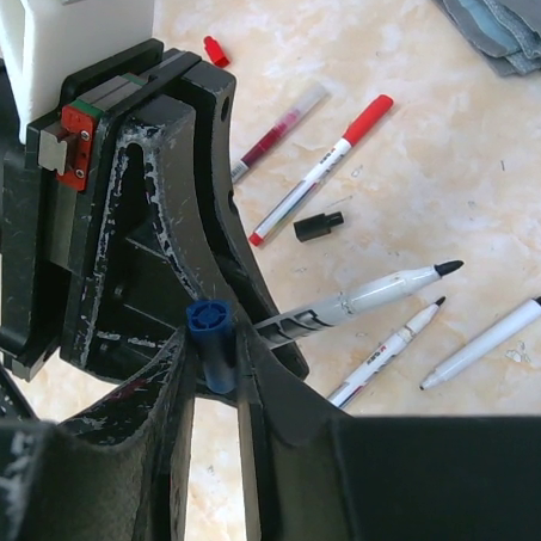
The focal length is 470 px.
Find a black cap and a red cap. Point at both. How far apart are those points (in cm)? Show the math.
Black cap: at (318, 225), depth ≈ 32.3 cm
Red cap: at (379, 108), depth ≈ 33.0 cm
Difference across the image ≈ 9.5 cm
Depth difference = 33.0 - 32.3 = 0.7 cm
Straight-line distance = √(difference across the image² + depth difference²) = √(9.5² + 0.7²) = 9.5 cm
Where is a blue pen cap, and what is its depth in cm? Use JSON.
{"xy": [209, 317], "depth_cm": 13.2}
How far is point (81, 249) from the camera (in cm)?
12.4
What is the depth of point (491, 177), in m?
0.295
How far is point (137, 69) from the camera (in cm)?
12.8
